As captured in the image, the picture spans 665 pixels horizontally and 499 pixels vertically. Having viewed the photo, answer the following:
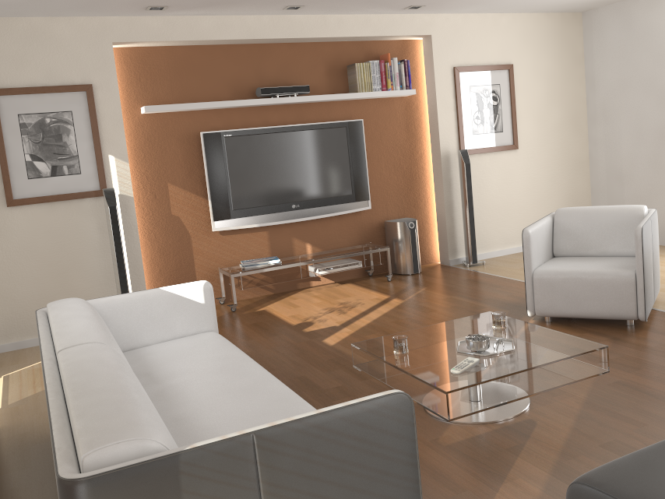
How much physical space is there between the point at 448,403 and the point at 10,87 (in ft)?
13.8

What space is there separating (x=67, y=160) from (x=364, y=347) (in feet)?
10.5

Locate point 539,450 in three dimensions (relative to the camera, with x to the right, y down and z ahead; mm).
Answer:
(864, 839, 2875)

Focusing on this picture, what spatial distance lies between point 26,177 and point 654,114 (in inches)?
229

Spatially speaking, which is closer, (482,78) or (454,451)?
(454,451)

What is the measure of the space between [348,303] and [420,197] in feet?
5.83

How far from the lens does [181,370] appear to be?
10.6 ft

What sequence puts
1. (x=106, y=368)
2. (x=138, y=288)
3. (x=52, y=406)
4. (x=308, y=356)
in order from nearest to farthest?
(x=52, y=406)
(x=106, y=368)
(x=308, y=356)
(x=138, y=288)

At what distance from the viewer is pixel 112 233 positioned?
5.45 metres

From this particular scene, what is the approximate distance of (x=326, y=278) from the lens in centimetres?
677

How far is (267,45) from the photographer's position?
20.7 ft

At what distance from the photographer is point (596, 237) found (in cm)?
489

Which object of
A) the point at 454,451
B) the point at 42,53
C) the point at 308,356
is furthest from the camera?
the point at 42,53

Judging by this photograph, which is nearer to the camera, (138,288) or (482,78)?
(138,288)

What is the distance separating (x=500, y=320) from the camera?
361 cm

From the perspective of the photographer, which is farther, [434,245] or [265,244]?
[434,245]

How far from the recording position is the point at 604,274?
4358 millimetres

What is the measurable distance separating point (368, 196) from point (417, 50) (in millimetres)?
1587

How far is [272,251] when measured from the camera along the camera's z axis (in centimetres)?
652

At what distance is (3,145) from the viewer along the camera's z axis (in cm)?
527

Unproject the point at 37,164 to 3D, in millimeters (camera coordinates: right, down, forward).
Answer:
(-2272, -656, 5396)

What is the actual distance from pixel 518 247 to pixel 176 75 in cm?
391

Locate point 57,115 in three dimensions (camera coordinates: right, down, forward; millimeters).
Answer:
(-2134, -1040, 5412)
